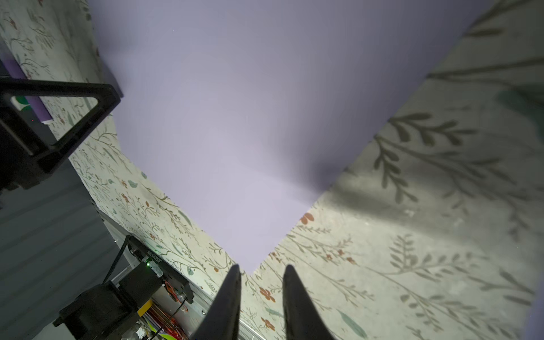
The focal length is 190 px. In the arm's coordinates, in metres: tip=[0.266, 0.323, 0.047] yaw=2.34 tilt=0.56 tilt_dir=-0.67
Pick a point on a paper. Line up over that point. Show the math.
Paper: pixel (261, 87)
Going straight down, the gripper lands at: (297, 222)
Gap right in the picture ≈ -0.025 m
Gap up in the picture ≈ 0.076 m
Picture right, in the arm's axes = (cos(yaw), sin(yaw)) = (cos(2.34), sin(2.34)) = (-0.696, 0.718)
Picture up, in the arm's axes = (-sin(yaw), cos(yaw)) = (-0.718, -0.696)
Move = gap right · picture right + gap up · picture up = -0.025 · (-0.696, 0.718) + 0.076 · (-0.718, -0.696) = (-0.037, -0.071) m
Goal = tip + move = (0.266, 0.323) + (-0.037, -0.071) = (0.229, 0.252) m
Distance to move = √((-0.037)² + (-0.071)²) = 0.080 m
Lined up to begin with (within 0.02 m)? 0.080 ≥ 0.02, so no
